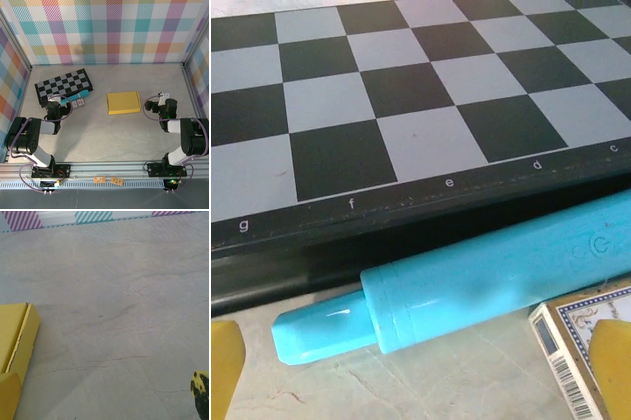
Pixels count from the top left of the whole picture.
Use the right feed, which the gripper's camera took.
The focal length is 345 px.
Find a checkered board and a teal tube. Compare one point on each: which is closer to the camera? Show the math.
Checkered board: pixel (401, 87), depth ≈ 17.6 cm
Teal tube: pixel (505, 271), depth ≈ 12.8 cm
Depths: 12.8 < 17.6
Closer to the camera: teal tube
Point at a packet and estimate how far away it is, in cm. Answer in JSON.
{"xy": [629, 293], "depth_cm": 13.6}
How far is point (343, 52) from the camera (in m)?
0.19
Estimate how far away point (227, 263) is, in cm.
11.8
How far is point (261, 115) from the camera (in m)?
0.16
